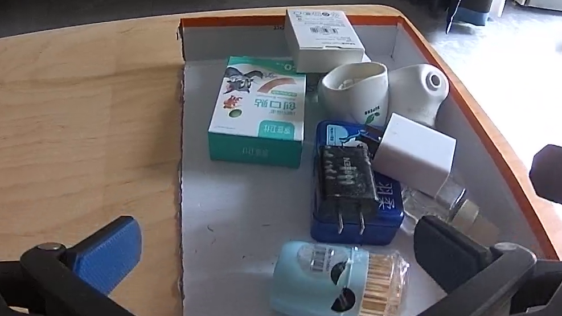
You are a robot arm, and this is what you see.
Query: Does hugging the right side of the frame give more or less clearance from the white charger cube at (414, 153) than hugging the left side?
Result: less
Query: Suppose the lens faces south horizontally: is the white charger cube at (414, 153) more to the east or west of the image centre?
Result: west
